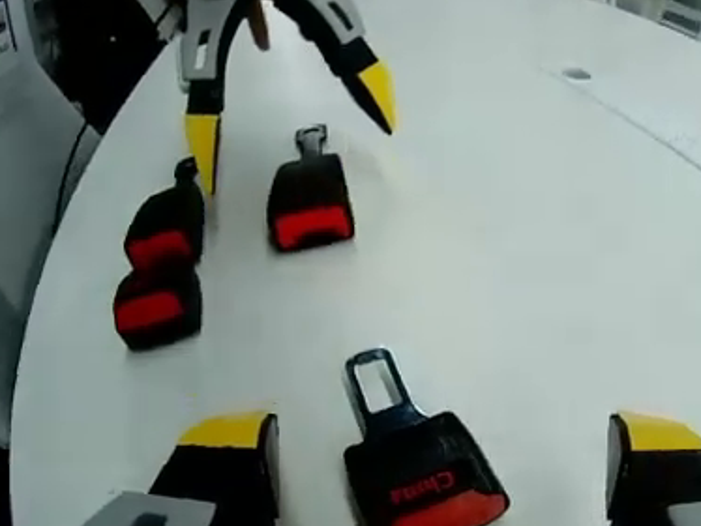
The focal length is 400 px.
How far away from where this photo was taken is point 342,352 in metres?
0.184

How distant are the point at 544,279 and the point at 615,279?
1.67 inches

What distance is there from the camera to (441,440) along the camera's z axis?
4.70 inches

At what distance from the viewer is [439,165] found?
279mm

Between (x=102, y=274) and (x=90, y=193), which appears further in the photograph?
(x=90, y=193)

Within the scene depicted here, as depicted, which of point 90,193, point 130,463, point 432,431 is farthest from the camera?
point 90,193

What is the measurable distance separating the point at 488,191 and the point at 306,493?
0.210 metres

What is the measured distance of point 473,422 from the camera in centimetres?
14.8

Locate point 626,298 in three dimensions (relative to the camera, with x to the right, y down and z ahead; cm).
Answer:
(14.3, 2.1, 17.0)

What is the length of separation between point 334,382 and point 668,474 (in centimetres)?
13.8

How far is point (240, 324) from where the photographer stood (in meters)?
0.205

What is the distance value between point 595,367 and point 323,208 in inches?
6.35

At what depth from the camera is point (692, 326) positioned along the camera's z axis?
0.148 metres

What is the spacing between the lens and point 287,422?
163mm

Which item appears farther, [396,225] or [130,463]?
[396,225]

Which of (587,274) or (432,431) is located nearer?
(432,431)

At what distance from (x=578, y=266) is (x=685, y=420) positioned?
0.104m

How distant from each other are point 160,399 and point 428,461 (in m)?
0.138

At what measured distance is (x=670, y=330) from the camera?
151mm

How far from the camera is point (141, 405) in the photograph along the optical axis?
6.98 inches

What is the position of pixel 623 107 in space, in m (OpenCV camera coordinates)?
(0.278, -0.165, 0.319)

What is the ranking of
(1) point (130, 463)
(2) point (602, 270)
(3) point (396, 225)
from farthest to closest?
(3) point (396, 225), (2) point (602, 270), (1) point (130, 463)

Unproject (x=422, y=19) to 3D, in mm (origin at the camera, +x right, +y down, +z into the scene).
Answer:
(115, -447, 621)
